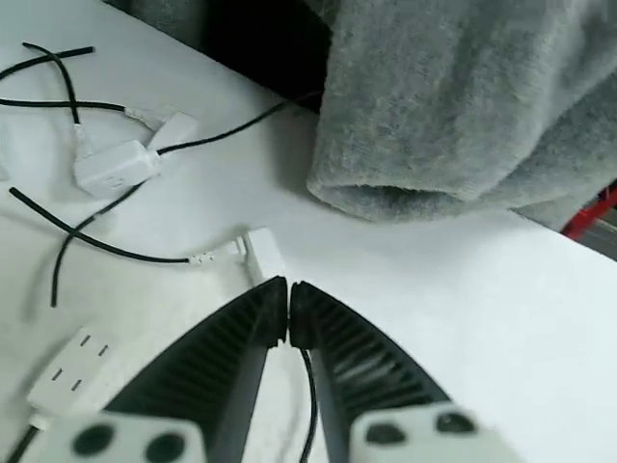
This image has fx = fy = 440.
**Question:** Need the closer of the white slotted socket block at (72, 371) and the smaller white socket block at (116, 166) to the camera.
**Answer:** The white slotted socket block.

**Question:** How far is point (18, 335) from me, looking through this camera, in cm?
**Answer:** 26.6 cm.

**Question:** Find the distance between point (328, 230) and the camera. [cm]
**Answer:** 36.4 cm.

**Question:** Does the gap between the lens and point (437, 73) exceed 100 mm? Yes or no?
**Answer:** Yes.

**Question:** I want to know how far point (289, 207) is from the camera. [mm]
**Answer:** 366 mm.

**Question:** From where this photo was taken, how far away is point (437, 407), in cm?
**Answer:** 8.3 cm.

